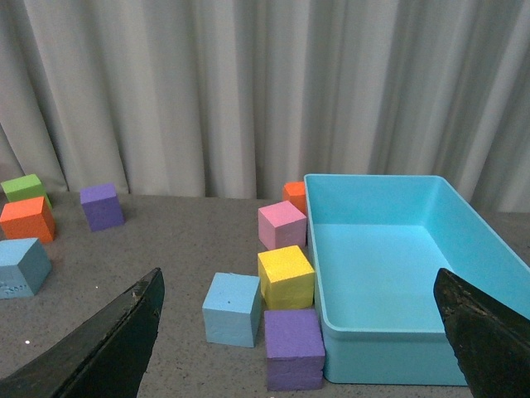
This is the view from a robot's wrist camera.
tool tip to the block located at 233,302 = 302 millimeters.
